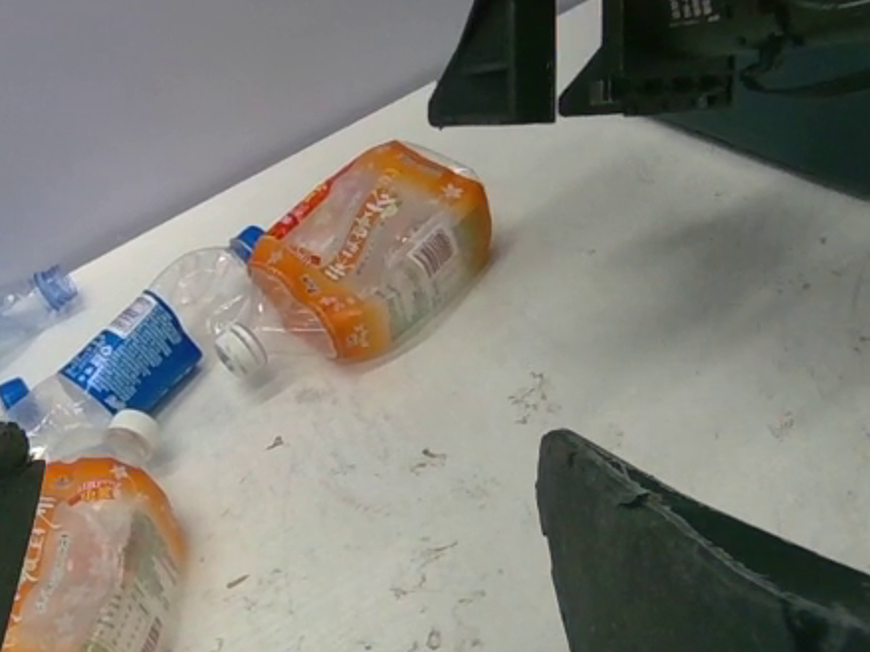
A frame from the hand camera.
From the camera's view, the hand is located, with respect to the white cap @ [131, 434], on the right.
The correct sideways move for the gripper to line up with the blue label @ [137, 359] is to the left.
